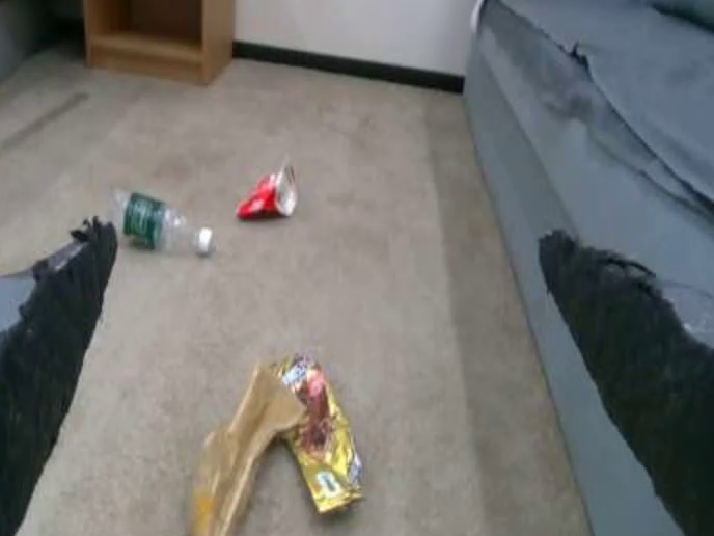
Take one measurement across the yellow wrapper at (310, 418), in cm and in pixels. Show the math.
Physical size ≈ 18.3 cm
Edges: (284, 359), (349, 503)
Apparent size = √((349 - 284)² + (503 - 359)²) = 158 px
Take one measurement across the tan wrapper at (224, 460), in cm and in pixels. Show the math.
Physical size ≈ 5.8 cm
Edges: (202, 448), (253, 476)
Apparent size = √((253 - 202)² + (476 - 448)²) = 58 px
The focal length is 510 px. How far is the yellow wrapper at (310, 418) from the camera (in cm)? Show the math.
Depth = focal length · physical size / apparent size = 510 · 18.3 / 158 = 59.1 cm
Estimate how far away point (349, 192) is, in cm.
109.5
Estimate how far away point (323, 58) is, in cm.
178.5
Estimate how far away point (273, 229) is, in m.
0.955
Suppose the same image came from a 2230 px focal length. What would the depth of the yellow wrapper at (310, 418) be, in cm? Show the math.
Depth = focal length · physical size / apparent size = 2230 · 18.3 / 158 = 258.3 cm
